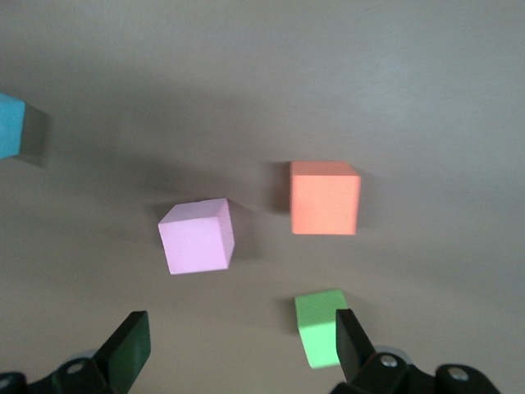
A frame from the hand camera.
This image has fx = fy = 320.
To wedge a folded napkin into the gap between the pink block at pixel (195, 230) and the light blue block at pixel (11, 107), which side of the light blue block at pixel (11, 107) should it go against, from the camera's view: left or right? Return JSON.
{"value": "right"}
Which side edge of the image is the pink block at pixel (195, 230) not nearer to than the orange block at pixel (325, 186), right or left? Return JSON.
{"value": "right"}
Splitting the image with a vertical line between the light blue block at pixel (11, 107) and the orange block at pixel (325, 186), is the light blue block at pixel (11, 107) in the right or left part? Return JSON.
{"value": "left"}
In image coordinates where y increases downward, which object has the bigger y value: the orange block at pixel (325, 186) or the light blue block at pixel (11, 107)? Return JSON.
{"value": "the orange block"}
